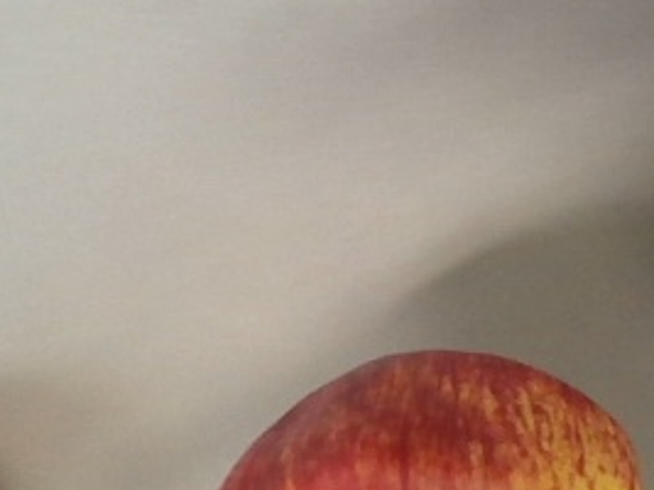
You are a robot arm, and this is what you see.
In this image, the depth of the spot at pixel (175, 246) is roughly 23.1 centimetres.
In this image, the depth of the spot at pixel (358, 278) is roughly 22.2 centimetres.
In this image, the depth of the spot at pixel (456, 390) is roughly 13.8 centimetres.
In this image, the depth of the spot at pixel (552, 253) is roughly 20.7 centimetres.
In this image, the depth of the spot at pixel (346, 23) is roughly 19.7 centimetres.
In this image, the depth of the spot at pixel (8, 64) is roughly 22.1 centimetres.
